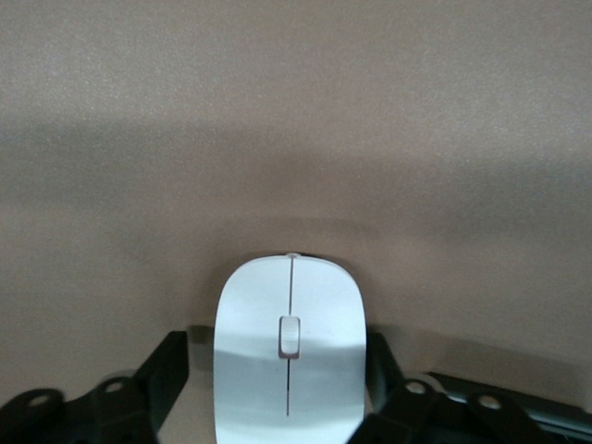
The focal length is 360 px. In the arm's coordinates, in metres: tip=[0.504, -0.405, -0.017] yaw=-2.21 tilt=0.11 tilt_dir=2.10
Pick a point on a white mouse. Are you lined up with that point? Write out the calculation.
White mouse: pixel (289, 348)
Spot straight below the gripper: (276, 361)
Offset right in the image ≈ 0.009 m
Offset up in the image ≈ 0.024 m
Image right, in the arm's axes = (cos(yaw), sin(yaw)) = (cos(-2.21), sin(-2.21)) = (-0.597, -0.803)
Image up, in the arm's axes = (-sin(yaw), cos(yaw)) = (0.803, -0.597)
Move = offset right × image right + offset up × image up = 0.009 × (-0.597, -0.803) + 0.024 × (0.803, -0.597) = (0.014, -0.022) m
Target = tip + move = (0.504, -0.405) + (0.014, -0.022) = (0.518, -0.427) m
Distance to move = √(0.014² + (-0.022)²) = 0.026 m
Lined up (within 0.02 m)? 0.026 ≥ 0.02, so no
